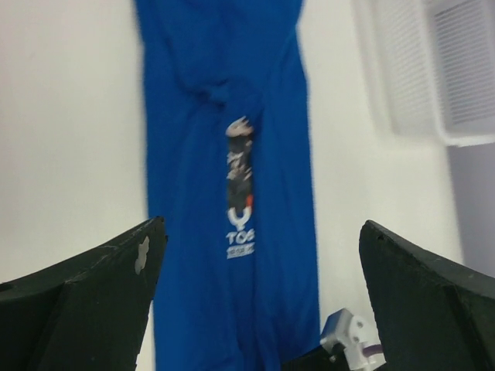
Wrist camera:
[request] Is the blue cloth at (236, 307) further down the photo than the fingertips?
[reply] Yes.
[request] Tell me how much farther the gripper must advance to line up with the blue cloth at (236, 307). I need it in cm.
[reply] Approx. 7.3 cm.
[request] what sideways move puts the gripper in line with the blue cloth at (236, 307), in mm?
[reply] Left by 29 mm.
